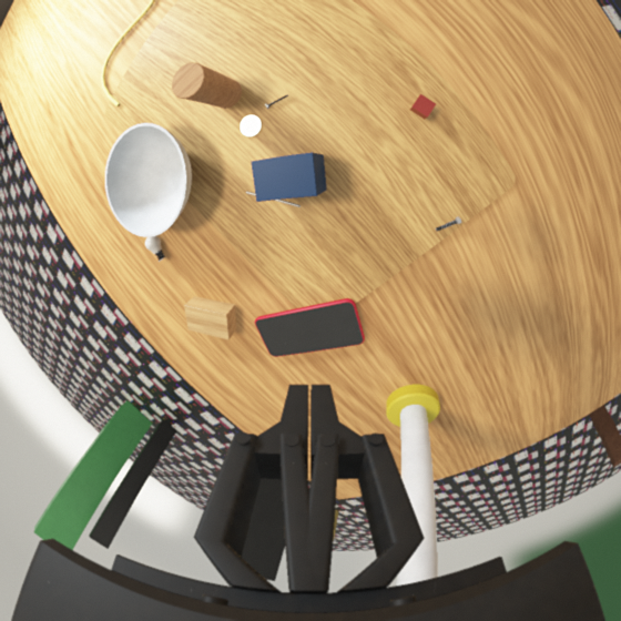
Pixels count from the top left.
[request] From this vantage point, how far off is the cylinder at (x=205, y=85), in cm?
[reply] 18.3 cm.
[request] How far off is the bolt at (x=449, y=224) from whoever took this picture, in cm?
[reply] 27.2 cm.
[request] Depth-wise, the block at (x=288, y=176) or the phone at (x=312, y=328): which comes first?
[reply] The block.
